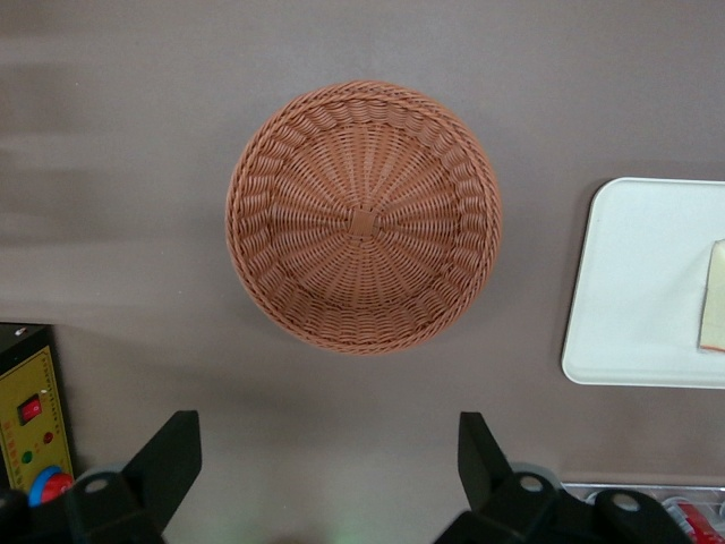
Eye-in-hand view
**Question:** Which lies at a shorter distance from the camera: the spot at (173, 57) or the tray at (639, 283)?
**Answer:** the spot at (173, 57)

**Question:** Camera distance of the basket at (363, 215)?
**Answer:** 19.8 inches

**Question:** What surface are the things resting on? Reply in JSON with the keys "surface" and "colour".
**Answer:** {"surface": "smooth, flat, slightly shiny surface", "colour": "grey"}

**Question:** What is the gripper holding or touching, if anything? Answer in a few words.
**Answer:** Nothing, it's empty.

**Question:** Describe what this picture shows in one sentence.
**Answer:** A robot gripper's two black fingers are over a grey surface with a round brown wicker basket in the middle, part of a white tray with a pale piece of food on it at the right, and a yellow and black control box with red buttons at the left.

